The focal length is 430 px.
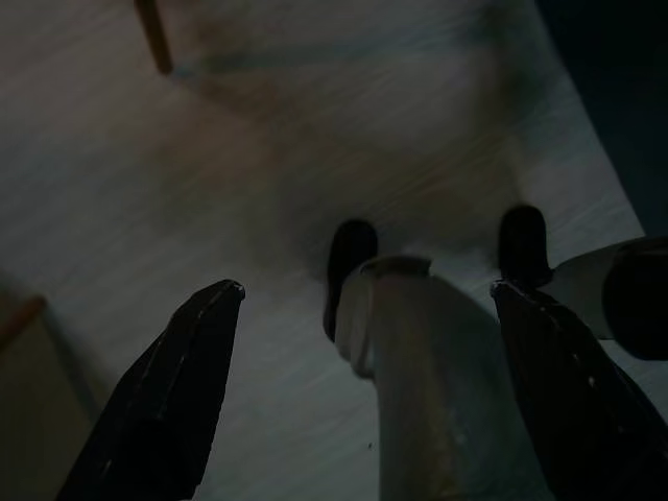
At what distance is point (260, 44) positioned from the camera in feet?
1.90

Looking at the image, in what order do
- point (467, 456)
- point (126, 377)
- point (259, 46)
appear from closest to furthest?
point (126, 377)
point (467, 456)
point (259, 46)

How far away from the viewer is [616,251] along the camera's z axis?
37.5cm

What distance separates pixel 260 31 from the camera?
1.894 feet

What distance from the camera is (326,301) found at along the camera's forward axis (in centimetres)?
64.9

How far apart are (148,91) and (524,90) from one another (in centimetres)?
53.4

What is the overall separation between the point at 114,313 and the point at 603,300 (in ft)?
2.09

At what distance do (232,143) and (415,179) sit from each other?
270mm

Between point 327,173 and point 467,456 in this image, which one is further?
point 327,173

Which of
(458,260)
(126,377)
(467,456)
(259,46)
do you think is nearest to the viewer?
(126,377)

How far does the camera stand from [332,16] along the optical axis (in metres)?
0.58

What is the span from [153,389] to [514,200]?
0.65m

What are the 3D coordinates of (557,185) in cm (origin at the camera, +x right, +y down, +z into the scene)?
(33.8, -8.9, 63.4)

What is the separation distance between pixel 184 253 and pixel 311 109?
28.2 cm

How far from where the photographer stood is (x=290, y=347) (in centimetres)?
65.8

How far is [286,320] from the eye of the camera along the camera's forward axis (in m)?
0.65

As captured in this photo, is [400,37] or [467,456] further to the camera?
[400,37]

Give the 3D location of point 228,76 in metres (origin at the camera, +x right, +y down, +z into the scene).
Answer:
(-0.148, -0.232, 0.585)

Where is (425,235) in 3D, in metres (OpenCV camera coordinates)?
(0.137, -0.013, 0.638)

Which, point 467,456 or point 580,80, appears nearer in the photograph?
point 467,456

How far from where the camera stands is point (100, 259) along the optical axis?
624 millimetres

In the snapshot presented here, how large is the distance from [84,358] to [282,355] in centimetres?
30.6

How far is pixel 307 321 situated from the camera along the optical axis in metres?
0.65
